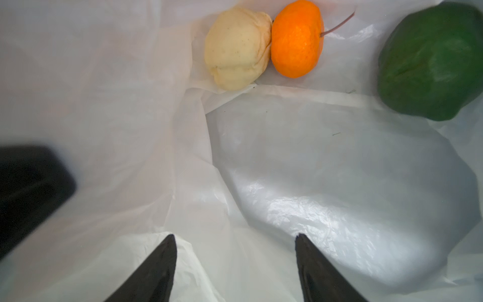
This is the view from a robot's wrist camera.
If the image is given a quarter turn clockwise, would the cream-white fruit at <238, 48> end up below or above the dark green fruit at <431, 60>? -> above
If the arm on the image's right takes whichever of the two is further right, which does it take, the cream-white fruit at <238, 48> or the dark green fruit at <431, 60>? -> the dark green fruit
In the camera's view, which way, left or right, should the orange fruit at <296, 39> be pushed to move it toward the gripper? -> left
